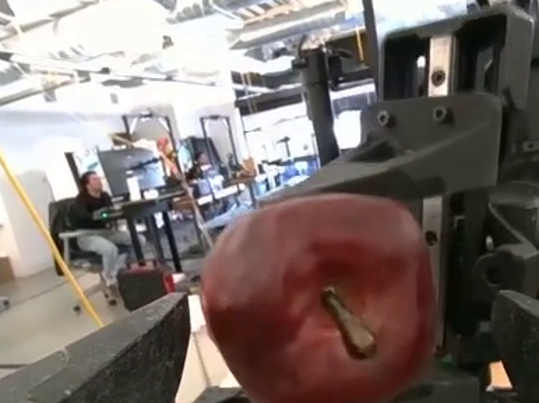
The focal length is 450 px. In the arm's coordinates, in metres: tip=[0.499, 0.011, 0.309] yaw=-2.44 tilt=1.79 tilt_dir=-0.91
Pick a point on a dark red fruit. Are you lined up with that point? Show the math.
Dark red fruit: pixel (320, 310)
Spot straight below the gripper: (344, 320)
Offset right in the image: about -0.005 m
Offset up in the image: about -0.009 m (as if seen from straight overhead; perspective puts the point's pixel above the landing spot)
Image right, in the arm's axes = (cos(yaw), sin(yaw)) = (cos(-2.44), sin(-2.44)) = (-0.764, -0.645)
Image up, in the arm's axes = (-sin(yaw), cos(yaw)) = (0.645, -0.764)
Move = offset right * image right + offset up * image up = -0.005 * (-0.764, -0.645) + (-0.009) * (0.645, -0.764) = (-0.002, 0.010) m
Goal = tip + move = (0.499, 0.011) + (-0.002, 0.010) = (0.497, 0.021) m
Distance to move = sqrt((-0.002)^2 + 0.010^2) = 0.010 m
Lined up (within 0.02 m)? 0.010 < 0.02, so yes
